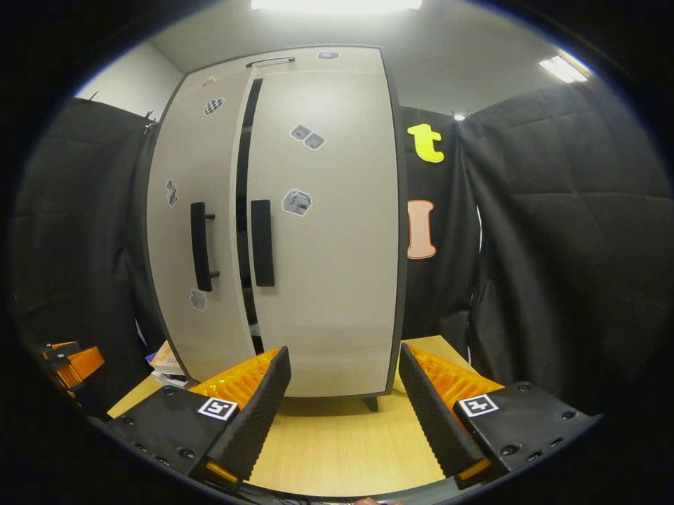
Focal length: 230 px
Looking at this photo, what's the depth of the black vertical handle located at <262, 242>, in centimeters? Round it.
Approx. 30 centimeters.
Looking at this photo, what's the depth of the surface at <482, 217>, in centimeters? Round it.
Approx. 95 centimeters.
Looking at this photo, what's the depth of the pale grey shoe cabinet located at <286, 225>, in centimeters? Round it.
Approx. 32 centimeters.
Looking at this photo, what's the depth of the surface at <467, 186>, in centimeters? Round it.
Approx. 103 centimeters.
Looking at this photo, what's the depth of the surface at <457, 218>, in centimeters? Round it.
Approx. 106 centimeters.
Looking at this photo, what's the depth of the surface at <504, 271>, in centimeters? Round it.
Approx. 80 centimeters.
